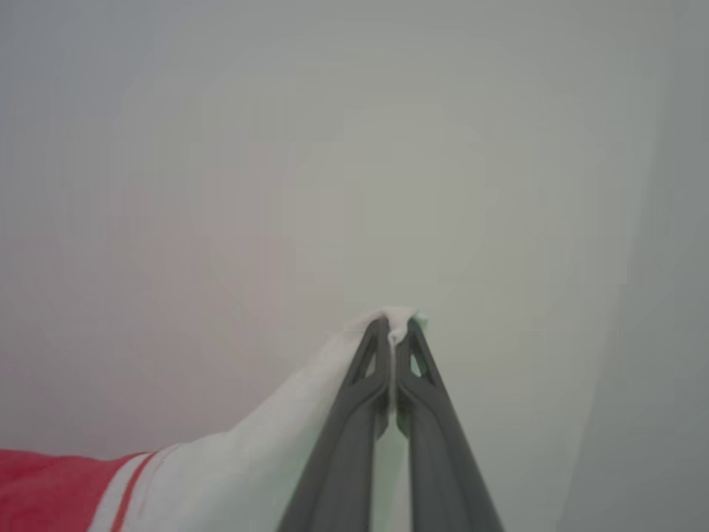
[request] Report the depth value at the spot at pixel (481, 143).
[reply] Roughly 326 mm.
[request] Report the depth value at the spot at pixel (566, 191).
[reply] Roughly 322 mm.
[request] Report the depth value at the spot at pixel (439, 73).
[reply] Roughly 324 mm.
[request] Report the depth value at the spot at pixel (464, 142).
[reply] Roughly 327 mm.
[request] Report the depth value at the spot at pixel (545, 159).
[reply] Roughly 321 mm.
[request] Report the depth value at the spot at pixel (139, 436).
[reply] Roughly 308 mm.
